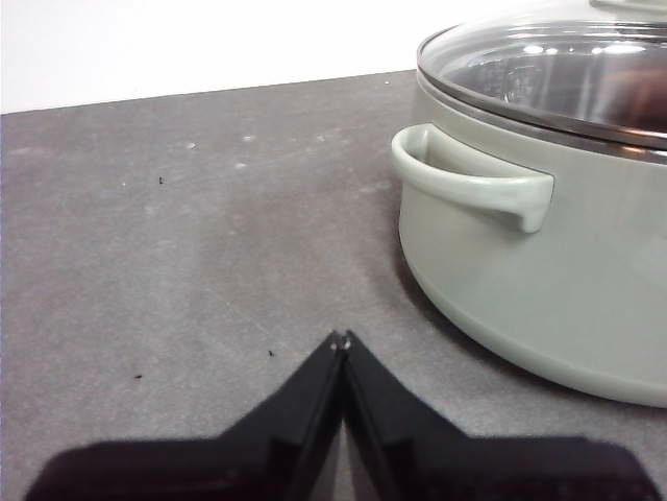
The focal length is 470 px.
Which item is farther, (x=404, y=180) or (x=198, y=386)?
(x=198, y=386)

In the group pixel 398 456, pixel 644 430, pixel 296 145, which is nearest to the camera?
pixel 398 456

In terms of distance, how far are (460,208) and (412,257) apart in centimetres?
6.4

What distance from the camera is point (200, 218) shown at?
39.1 cm

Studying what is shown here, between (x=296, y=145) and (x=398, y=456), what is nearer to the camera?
(x=398, y=456)

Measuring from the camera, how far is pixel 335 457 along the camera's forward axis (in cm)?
11.5

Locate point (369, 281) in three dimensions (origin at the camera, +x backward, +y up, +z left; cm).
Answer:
(-32.1, -2.1, -1.9)

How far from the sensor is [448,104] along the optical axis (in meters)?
0.210

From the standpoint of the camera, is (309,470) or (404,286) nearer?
(309,470)

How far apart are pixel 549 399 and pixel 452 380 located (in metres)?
0.048

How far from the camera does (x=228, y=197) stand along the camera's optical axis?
16.49 inches

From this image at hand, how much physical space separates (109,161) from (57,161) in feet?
0.179

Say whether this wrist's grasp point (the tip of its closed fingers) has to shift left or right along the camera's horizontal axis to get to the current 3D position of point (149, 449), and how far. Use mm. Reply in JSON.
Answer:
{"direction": "left", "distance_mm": 22}

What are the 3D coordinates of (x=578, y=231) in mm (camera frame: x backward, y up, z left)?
(-178, 7, -89)

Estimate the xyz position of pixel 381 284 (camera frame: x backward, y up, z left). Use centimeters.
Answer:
(-31.8, -2.2, -2.7)

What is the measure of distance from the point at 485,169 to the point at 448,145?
0.025 m

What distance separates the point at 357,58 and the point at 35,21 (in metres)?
0.428

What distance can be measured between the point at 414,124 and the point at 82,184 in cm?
34.2

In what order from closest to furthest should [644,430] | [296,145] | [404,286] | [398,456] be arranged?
[398,456] < [644,430] < [404,286] < [296,145]

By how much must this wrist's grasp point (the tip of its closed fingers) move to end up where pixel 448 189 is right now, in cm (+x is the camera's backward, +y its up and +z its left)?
(-4.5, 5.0, -4.0)

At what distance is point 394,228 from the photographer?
374 millimetres

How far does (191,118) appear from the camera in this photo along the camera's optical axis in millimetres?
584

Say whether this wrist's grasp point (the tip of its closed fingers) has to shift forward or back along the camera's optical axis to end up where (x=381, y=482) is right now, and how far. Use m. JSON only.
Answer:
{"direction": "back", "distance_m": 0.058}

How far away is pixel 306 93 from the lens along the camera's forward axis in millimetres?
657

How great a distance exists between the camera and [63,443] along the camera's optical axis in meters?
0.227

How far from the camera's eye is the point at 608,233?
0.173m

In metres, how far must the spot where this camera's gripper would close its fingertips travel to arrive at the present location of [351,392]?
0.033
